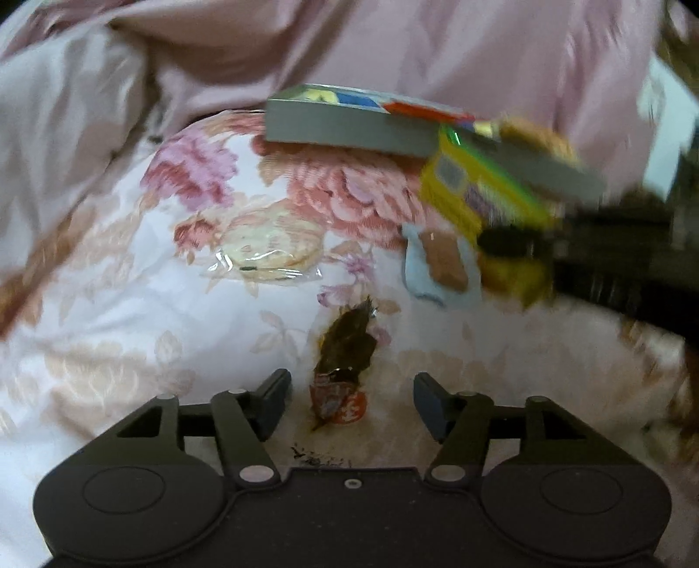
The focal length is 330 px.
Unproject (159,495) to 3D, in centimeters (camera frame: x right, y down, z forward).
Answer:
(-3.8, 3.8, 4.7)

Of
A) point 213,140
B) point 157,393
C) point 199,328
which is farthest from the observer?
point 213,140

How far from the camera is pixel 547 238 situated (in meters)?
0.125

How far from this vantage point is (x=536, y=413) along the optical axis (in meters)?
0.079

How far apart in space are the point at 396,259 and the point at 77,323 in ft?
0.782

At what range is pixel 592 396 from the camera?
0.181 meters

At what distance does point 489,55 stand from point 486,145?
1.346 feet

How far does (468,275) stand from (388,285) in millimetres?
68

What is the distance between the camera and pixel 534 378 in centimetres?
18.8

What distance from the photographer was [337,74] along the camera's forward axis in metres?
0.483

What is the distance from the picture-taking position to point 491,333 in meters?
0.214

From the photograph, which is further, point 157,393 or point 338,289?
point 338,289

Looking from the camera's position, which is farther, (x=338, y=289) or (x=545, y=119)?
(x=545, y=119)

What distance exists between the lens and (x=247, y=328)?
179mm

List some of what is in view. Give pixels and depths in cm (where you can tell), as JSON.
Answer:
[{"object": "clear-wrapped round cracker", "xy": [268, 251]}, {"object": "brown biscuit", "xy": [440, 262], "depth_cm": 24.8}, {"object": "grey cardboard box", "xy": [350, 127], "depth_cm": 23.7}]

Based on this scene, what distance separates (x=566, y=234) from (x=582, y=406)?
0.131m

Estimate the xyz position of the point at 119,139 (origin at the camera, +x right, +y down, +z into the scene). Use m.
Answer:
(-0.267, -0.184, 0.266)

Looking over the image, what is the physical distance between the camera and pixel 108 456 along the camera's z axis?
0.054 metres
